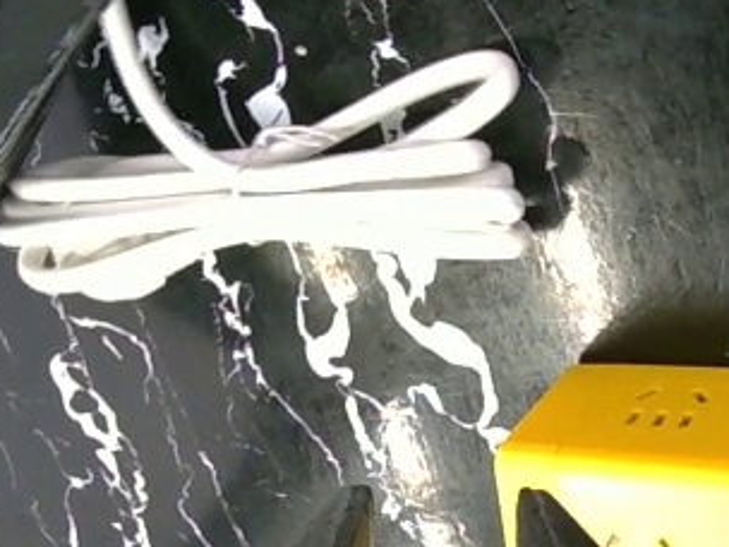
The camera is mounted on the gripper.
> How much distance separates the camera from the surface at <588, 65>, in inches? A rough figure will do. Number only.
9
> What distance is the surface at <145, 125> from the camera at, in inches? A rough figure will do. Number only.
13
> For this image, determine the depth of the surface at <595, 449>. Give it in inches. A rough figure will do. Number only.
8
> Determine whether the surface at <8, 238> is located at a distance greater than 20 inches from the camera. Write 1 for yes and 0 for no.
0
